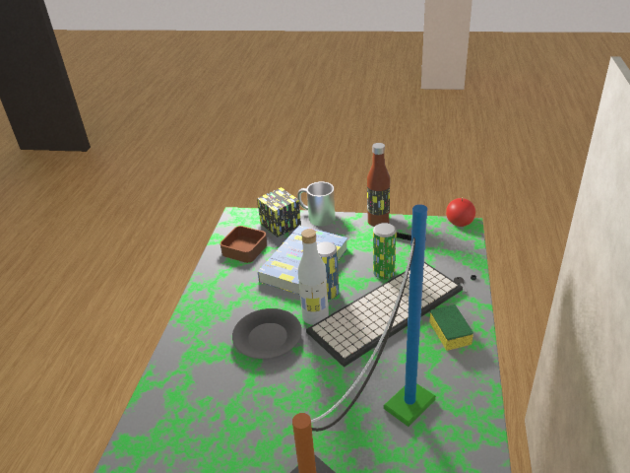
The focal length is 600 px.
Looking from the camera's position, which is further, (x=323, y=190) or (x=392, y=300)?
(x=323, y=190)

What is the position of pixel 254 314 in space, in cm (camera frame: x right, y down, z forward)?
(-13.5, 17.5, 134.4)

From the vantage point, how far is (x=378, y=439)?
1.083 m

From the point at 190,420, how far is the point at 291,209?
2.076ft

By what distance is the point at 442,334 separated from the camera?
1243 millimetres

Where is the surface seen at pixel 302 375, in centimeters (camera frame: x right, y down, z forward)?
(-2.5, 28.2, 121.3)

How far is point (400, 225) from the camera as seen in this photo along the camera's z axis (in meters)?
1.611

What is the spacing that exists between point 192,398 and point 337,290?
0.402 meters

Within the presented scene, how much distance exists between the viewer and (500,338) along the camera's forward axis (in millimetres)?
2419

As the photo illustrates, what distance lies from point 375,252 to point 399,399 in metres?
0.381

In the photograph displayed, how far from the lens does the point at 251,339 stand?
1.299m

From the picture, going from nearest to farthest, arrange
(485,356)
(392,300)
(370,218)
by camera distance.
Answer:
1. (485,356)
2. (392,300)
3. (370,218)

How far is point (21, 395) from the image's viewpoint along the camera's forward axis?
7.703ft

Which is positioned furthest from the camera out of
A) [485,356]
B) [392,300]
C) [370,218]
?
[370,218]

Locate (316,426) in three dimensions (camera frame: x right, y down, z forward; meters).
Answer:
(0.003, 0.353, 1.115)

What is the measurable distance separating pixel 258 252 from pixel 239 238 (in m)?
0.089

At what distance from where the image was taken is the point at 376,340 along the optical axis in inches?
49.57

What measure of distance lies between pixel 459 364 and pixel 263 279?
0.505 metres

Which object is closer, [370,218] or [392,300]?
[392,300]

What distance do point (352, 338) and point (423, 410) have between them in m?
0.221

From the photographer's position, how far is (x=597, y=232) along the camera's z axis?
4.477ft

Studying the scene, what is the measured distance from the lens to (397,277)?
1418 mm
